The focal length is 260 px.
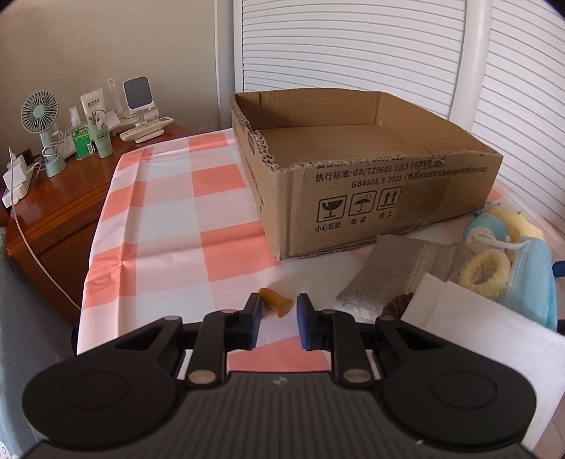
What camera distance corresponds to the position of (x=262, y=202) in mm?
195

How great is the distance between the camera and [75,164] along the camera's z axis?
0.467m

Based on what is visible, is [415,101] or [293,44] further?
[293,44]

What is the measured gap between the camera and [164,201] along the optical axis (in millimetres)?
251

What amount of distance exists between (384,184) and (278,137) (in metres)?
0.212

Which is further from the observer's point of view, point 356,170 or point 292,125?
point 292,125

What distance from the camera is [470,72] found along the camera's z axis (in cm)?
31.4

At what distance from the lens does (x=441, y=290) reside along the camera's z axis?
11.7cm

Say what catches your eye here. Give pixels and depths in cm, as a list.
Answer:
- small orange earplug (276, 303): 16.2 cm

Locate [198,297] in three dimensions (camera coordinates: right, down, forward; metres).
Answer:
(-0.055, 0.041, 0.172)

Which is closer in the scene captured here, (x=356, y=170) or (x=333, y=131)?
(x=356, y=170)

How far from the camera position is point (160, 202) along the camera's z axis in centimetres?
25.0

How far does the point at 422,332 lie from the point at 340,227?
0.116 metres

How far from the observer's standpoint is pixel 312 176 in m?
0.149

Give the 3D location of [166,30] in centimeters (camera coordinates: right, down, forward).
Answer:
(-36.3, -66.5, 59.4)

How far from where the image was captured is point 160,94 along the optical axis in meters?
0.725

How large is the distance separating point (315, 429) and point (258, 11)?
95.3cm

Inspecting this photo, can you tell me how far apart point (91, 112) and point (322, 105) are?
464 millimetres
